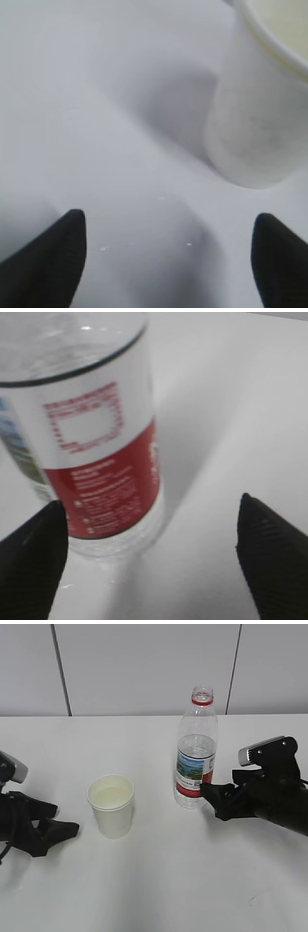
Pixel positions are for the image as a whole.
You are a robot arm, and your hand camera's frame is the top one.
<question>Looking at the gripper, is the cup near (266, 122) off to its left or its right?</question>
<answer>right</answer>
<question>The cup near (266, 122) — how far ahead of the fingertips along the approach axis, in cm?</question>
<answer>1.5 centimetres</answer>
